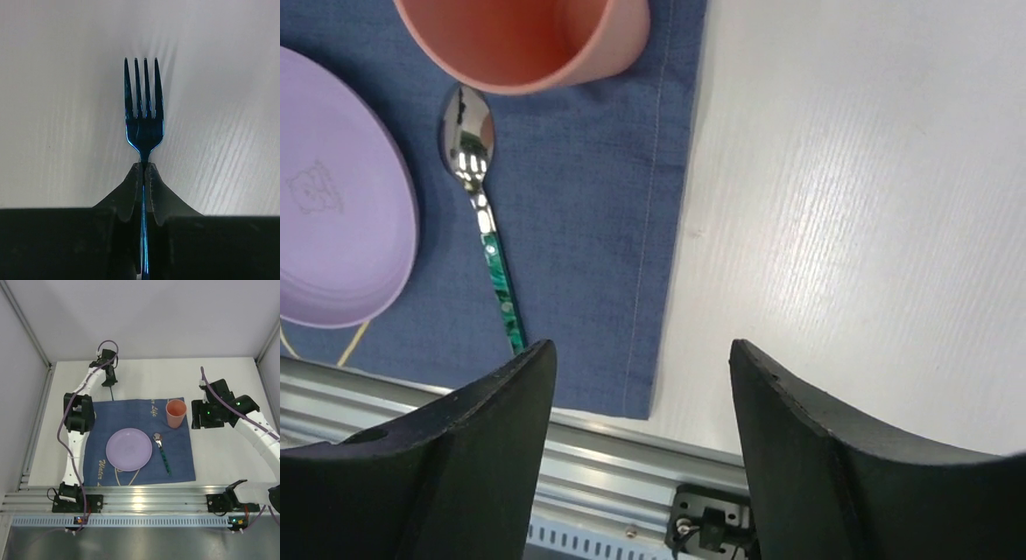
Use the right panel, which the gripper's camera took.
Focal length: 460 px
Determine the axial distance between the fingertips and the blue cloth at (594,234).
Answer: About 14.8 cm along the axis.
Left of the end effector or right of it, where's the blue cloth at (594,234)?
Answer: The answer is left.
